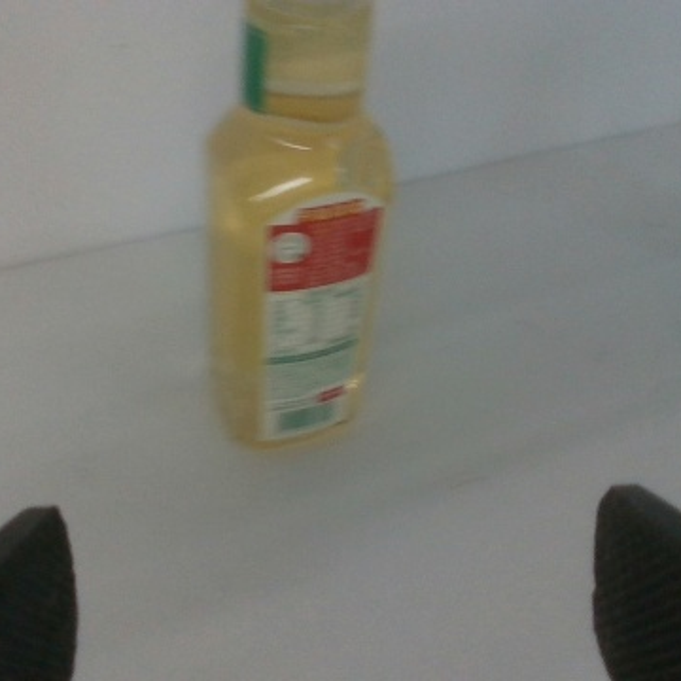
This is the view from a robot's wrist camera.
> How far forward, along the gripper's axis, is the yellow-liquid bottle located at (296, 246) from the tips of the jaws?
0.190 m
